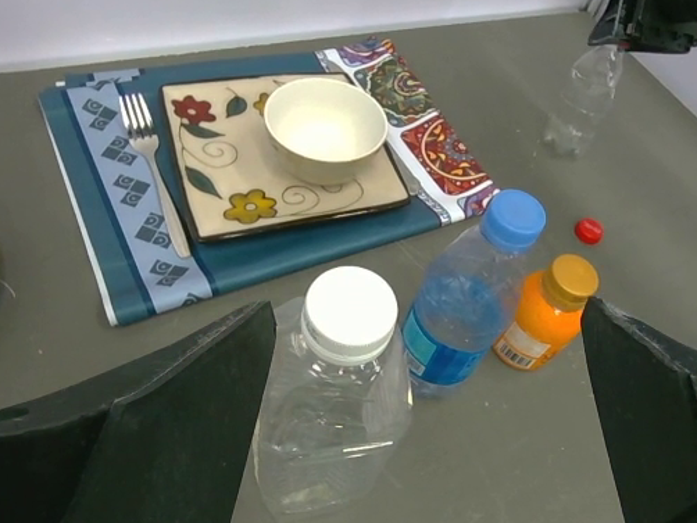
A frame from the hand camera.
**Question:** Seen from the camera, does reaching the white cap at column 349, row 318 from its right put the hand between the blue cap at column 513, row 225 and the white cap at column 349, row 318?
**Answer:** yes

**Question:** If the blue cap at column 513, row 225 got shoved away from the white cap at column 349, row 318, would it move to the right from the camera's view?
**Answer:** yes

